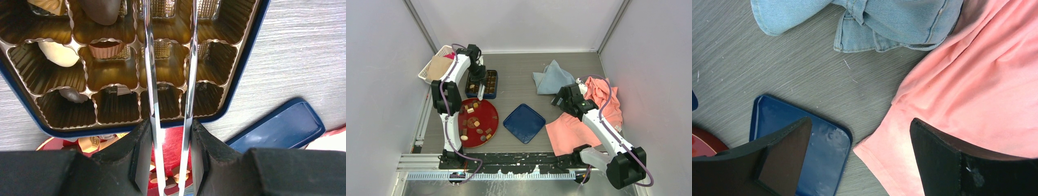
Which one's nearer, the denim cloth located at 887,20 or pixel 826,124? The denim cloth located at 887,20.
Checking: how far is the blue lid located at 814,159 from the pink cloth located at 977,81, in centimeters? 27.3 cm.
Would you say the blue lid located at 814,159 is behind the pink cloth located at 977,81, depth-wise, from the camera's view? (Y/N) Y.
